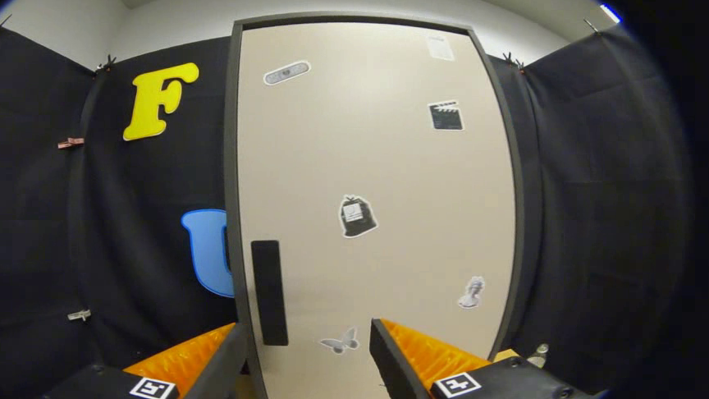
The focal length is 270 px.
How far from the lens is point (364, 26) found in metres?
0.336

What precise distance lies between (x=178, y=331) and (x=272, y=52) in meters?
0.906

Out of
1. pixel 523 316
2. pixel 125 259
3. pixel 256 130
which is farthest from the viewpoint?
pixel 523 316

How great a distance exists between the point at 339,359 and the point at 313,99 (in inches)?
16.08

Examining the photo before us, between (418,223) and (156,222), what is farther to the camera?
(156,222)

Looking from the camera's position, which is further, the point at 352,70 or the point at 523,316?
the point at 523,316

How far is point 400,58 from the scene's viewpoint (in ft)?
1.105

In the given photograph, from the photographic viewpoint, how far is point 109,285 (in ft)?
1.844

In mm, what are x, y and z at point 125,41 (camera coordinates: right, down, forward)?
(-1042, -933, 704)

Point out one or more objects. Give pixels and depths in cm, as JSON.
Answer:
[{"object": "tall beige shoe cabinet", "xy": [374, 176], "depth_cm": 32.7}, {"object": "black vertical handle", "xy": [268, 292], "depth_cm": 31.5}]

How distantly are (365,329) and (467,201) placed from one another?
0.235m

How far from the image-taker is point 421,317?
1.079 ft

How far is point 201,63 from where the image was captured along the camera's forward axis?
2.456 ft

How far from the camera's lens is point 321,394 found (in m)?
0.317

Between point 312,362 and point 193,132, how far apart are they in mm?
813

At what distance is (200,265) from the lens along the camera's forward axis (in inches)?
26.83

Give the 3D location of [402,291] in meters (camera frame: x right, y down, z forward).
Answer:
(0.066, 0.134, 0.327)

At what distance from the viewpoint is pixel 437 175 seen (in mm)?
334
